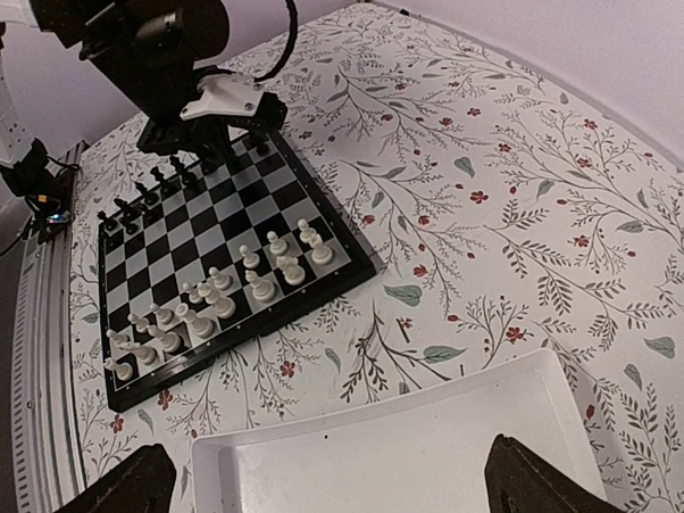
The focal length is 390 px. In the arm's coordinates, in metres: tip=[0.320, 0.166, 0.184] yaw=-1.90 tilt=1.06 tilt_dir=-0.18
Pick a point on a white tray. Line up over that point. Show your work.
White tray: at (386, 472)
Where the gripper would land: (392, 486)
Error right in the picture ≈ -0.004 m
Error up in the picture ≈ 0.010 m
Picture right, in the arm's axes = (cos(yaw), sin(yaw)) = (cos(-1.90), sin(-1.90)) = (-0.323, -0.946)
Picture up, in the arm's axes = (-sin(yaw), cos(yaw)) = (0.946, -0.323)
Move = error right · picture right + error up · picture up = -0.004 · (-0.323, -0.946) + 0.010 · (0.946, -0.323) = (0.011, 0.001) m
New position = tip + move = (0.320, 0.166) + (0.011, 0.001) = (0.331, 0.167) m
Distance to move = √(0.011² + 0.001²) = 0.011 m
Already lined up (within 0.02 m)? 0.011 < 0.02, so yes
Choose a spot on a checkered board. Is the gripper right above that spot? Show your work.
Checkered board: at (256, 196)
Where the gripper would land: (392, 486)
Error right in the picture ≈ -0.115 m
Error up in the picture ≈ 0.287 m
Picture right, in the arm's axes = (cos(yaw), sin(yaw)) = (cos(-1.90), sin(-1.90)) = (-0.323, -0.946)
Picture up, in the arm's axes = (-sin(yaw), cos(yaw)) = (0.946, -0.323)
Move = error right · picture right + error up · picture up = -0.115 · (-0.323, -0.946) + 0.287 · (0.946, -0.323) = (0.309, 0.016) m
New position = tip + move = (0.320, 0.166) + (0.309, 0.016) = (0.629, 0.182) m
Distance to move = √(0.309² + 0.016²) = 0.309 m
Lined up (within 0.02 m)? 0.309 ≥ 0.02, so no
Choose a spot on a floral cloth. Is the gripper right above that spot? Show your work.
Floral cloth: at (520, 224)
Where the gripper would land: (392, 486)
Error right in the picture ≈ 0.140 m
Error up in the picture ≈ 0.201 m
Picture right, in the arm's axes = (cos(yaw), sin(yaw)) = (cos(-1.90), sin(-1.90)) = (-0.323, -0.946)
Picture up, in the arm's axes = (-sin(yaw), cos(yaw)) = (0.946, -0.323)
Move = error right · picture right + error up · picture up = 0.140 · (-0.323, -0.946) + 0.201 · (0.946, -0.323) = (0.145, -0.197) m
New position = tip + move = (0.320, 0.166) + (0.145, -0.197) = (0.465, -0.031) m
Distance to move = √(0.145² + (-0.197)²) = 0.245 m
Lined up (within 0.02 m)? 0.245 ≥ 0.02, so no
